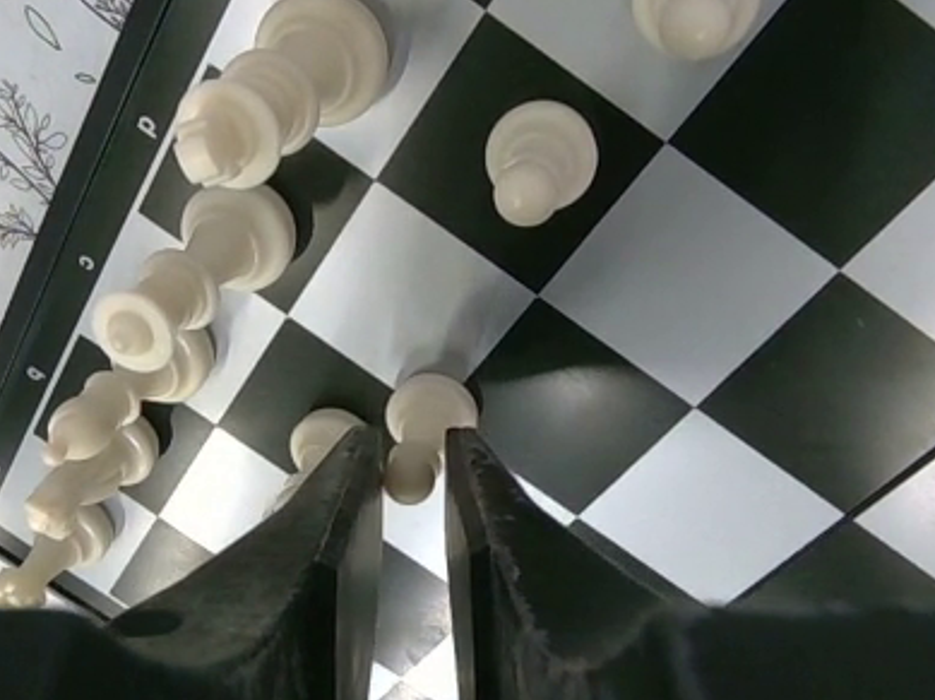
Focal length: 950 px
In the image, the sideways direction away from the white pawn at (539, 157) for the gripper is left.
the on-screen vertical direction for getting the white pawn to the board at (837, 345) is down
To reach the board at (837, 345), the white pawn would have to move horizontally in the image, toward the right.
